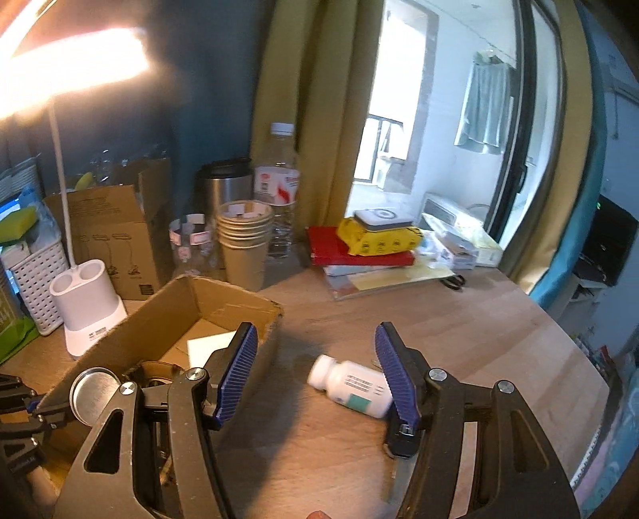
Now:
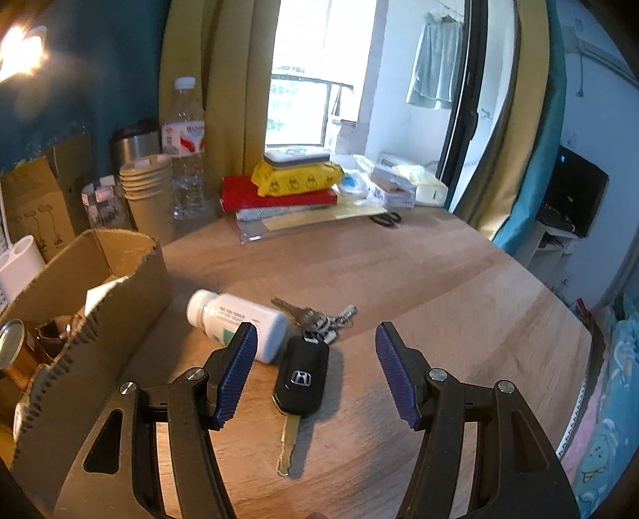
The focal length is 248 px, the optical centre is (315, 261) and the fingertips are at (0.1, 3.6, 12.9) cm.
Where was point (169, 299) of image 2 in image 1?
[276, 355]
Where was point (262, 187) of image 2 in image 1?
[354, 247]
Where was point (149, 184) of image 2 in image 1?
[251, 236]
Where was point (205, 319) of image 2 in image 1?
[329, 383]
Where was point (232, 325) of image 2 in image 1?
[360, 390]
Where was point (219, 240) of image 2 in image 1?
[311, 295]
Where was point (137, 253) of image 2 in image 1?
[247, 310]
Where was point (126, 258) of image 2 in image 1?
[228, 311]
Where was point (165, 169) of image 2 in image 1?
[268, 222]
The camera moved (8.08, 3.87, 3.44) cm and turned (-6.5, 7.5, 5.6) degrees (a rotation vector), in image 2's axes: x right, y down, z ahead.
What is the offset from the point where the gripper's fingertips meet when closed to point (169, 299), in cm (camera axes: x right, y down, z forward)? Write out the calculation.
In image 1: (276, 355)
Lens distortion: too large to triangulate
Depth ~ 21.4 cm
Right of the camera ~ -14.6 cm
Down from the camera ~ 3.8 cm
Offset = (right, down, depth) - fingertips = (-14.6, 3.8, 21.4) - (0.1, 3.6, 12.9) = (-14.7, 0.2, 8.5) cm
Between the fingers? no
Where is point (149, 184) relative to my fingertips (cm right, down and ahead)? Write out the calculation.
In image 1: (251, 236)
Lens distortion: too large to triangulate
Depth ~ 23.3 cm
Right of the camera ~ -19.7 cm
Down from the camera ~ -9.1 cm
Offset = (right, down, depth) - fingertips = (-19.7, -9.1, 23.3) - (0.1, 3.6, 12.9) = (-19.8, -12.7, 10.4) cm
Between the fingers? no
